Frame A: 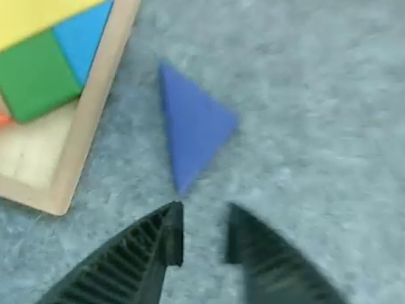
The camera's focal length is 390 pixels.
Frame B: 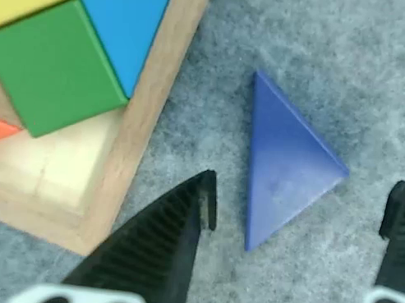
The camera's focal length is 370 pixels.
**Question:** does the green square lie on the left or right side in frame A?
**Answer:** Left.

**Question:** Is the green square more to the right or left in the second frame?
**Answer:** Left.

